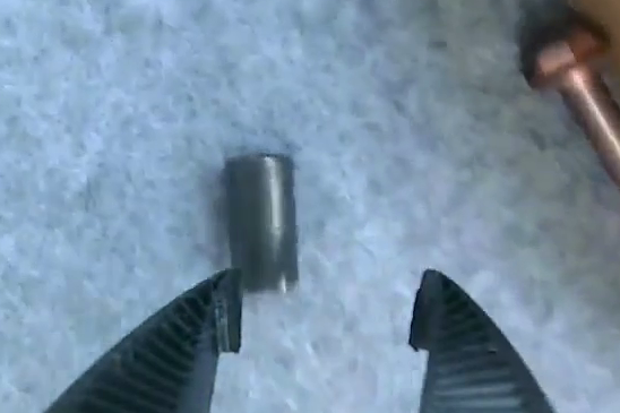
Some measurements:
Report the depth value at the copper bolt. Roughly is fine.
Answer: about 14 centimetres
For my lab report, what is the width of the loose black sleeve? Roughly is fine.
Answer: about 2 centimetres
From the image, estimate how long the loose black sleeve really is. Roughly is fine.
Answer: about 4 centimetres
How far does the camera sit from the loose black sleeve? Roughly is fine.
Answer: about 14 centimetres
Estimate how far the copper bolt at [602, 127] lies from the loose black sleeve at [260, 218] in the physical scene. Roughly is fine.
Answer: about 9 centimetres
